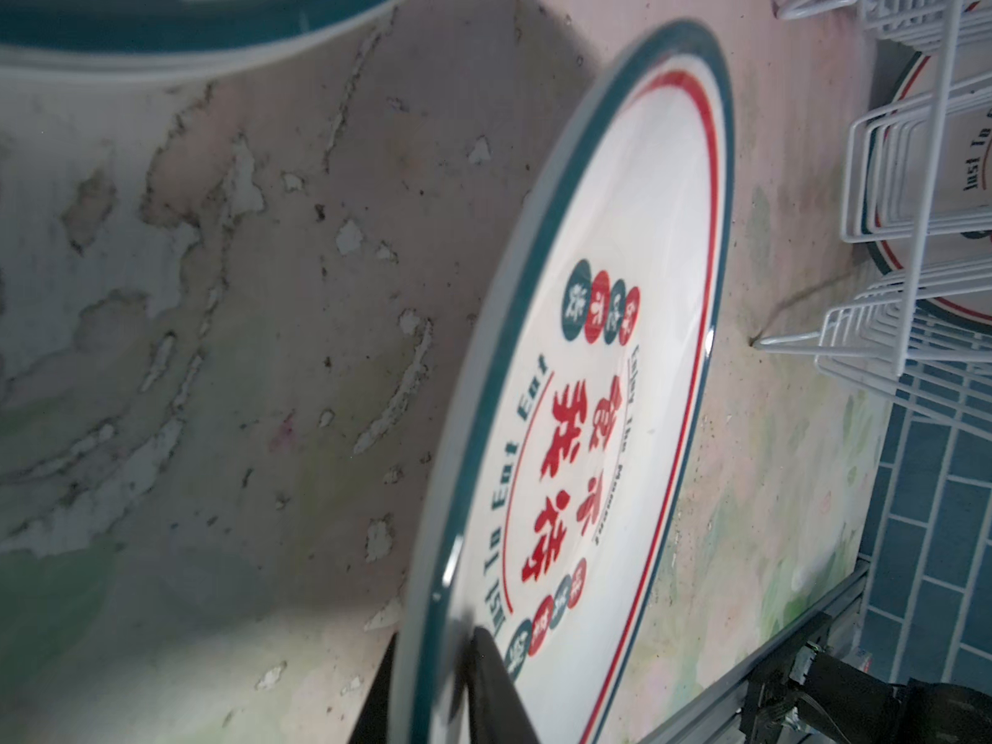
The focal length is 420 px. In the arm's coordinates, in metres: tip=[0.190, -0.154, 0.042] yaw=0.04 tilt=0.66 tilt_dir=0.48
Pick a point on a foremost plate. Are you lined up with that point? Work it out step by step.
Foremost plate: pixel (555, 482)
Where the gripper would land, going straight down: (365, 573)
Gap right in the picture ≈ 0.049 m
Gap up in the picture ≈ 0.023 m
Picture right, in the arm's axes = (cos(yaw), sin(yaw)) = (cos(0.04), sin(0.04)) = (0.999, 0.040)
Picture up, in the arm's axes = (-sin(yaw), cos(yaw)) = (-0.040, 0.999)
Move = gap right * picture right + gap up * picture up = 0.049 * (0.999, 0.040) + 0.023 * (-0.040, 0.999) = (0.048, 0.025) m
Target = tip + move = (0.190, -0.154) + (0.048, 0.025) = (0.238, -0.129) m
Distance to move = sqrt(0.048^2 + 0.025^2) = 0.054 m
Lined up (within 0.02 m)? 0.054 >= 0.02, so no
